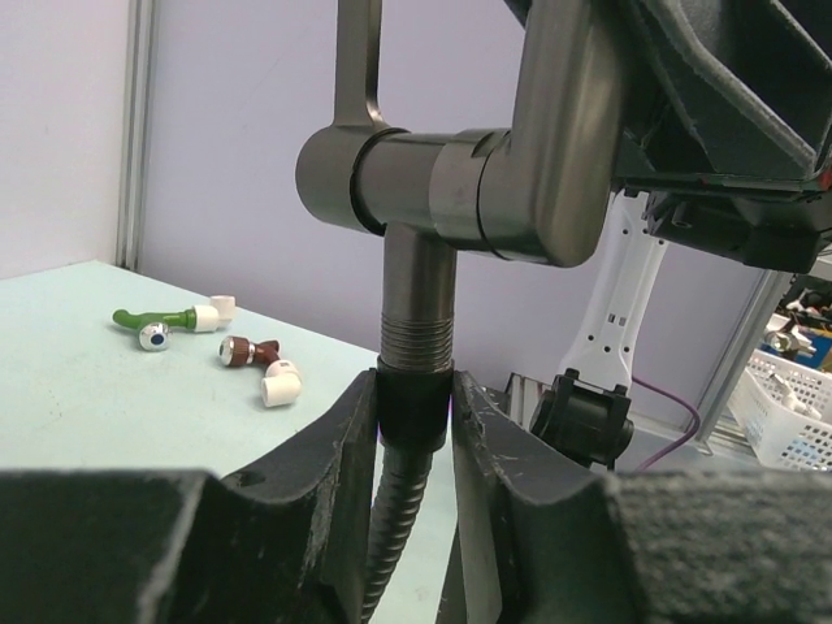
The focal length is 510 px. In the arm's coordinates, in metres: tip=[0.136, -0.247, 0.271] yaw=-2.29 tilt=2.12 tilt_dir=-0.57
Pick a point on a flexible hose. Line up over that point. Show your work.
Flexible hose: at (399, 494)
Where the gripper would land: below the picture
Offset right in the picture: about 0.002 m
Offset up in the picture: about -0.020 m (as if seen from straight overhead; perspective puts the point's pixel above the landing spot)
Picture right, in the arm's axes = (cos(yaw), sin(yaw)) = (cos(-2.29), sin(-2.29)) = (-0.659, -0.752)
Picture up, in the arm's axes = (-sin(yaw), cos(yaw)) = (0.752, -0.659)
Move = offset right * picture right + offset up * picture up = 0.002 * (-0.659, -0.752) + (-0.020) * (0.752, -0.659) = (-0.016, 0.012) m
Target = tip + move = (0.136, -0.247) + (-0.016, 0.012) = (0.120, -0.235) m
Length of the move = sqrt((-0.016)^2 + 0.012^2) = 0.02000 m
Lined up before the move (within 0.02 m)? 0.02000 >= 0.02, so no
